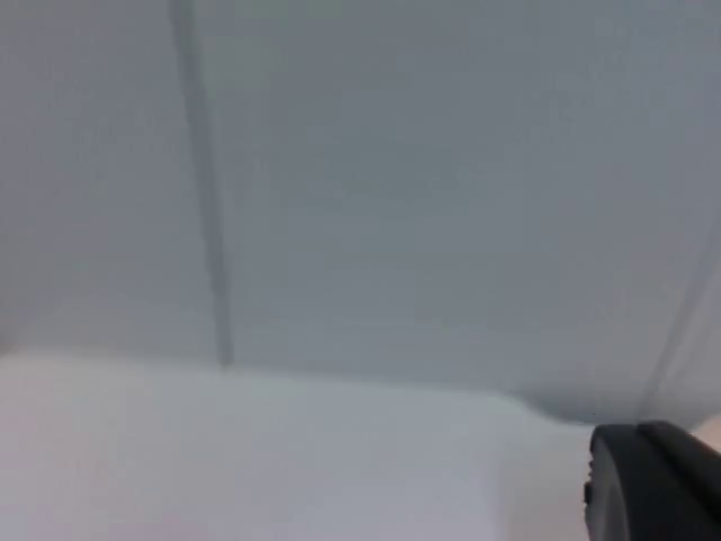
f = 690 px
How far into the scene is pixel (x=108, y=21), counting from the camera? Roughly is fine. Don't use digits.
Four hundred thirty-three millimetres.
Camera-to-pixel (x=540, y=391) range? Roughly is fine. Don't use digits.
Six hundred sixty-two millimetres.
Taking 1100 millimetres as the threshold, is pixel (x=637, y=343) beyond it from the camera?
No.
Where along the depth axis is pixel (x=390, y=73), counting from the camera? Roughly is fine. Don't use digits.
Four hundred fifty-six millimetres.
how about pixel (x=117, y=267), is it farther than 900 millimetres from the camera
No.
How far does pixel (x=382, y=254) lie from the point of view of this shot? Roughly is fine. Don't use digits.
Five hundred fifty-six millimetres.
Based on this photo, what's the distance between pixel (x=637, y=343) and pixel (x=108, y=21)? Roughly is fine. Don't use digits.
Four hundred ninety millimetres.
